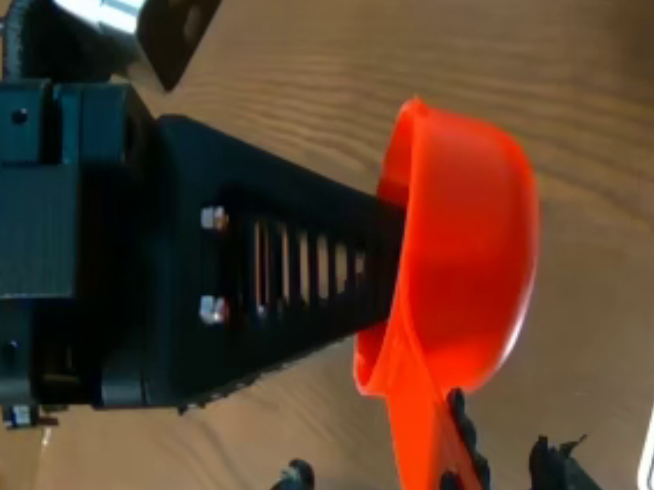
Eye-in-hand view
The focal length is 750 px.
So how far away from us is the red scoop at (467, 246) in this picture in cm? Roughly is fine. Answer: The camera is 15 centimeters from the red scoop at (467, 246).
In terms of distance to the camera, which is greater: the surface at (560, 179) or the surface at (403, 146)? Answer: Looks like the surface at (560, 179).
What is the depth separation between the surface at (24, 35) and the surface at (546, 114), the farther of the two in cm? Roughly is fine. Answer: I'd say 22 centimeters.
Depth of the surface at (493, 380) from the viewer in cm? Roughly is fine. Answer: About 40 centimeters from the camera.
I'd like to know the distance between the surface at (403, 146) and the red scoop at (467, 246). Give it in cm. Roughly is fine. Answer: Just about 3 centimeters.
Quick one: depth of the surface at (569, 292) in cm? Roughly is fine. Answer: Around 37 centimeters.
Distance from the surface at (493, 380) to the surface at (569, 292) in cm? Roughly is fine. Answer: 6 centimeters or so.
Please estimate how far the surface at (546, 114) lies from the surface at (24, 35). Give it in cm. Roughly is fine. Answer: My estimate is 29 centimeters.
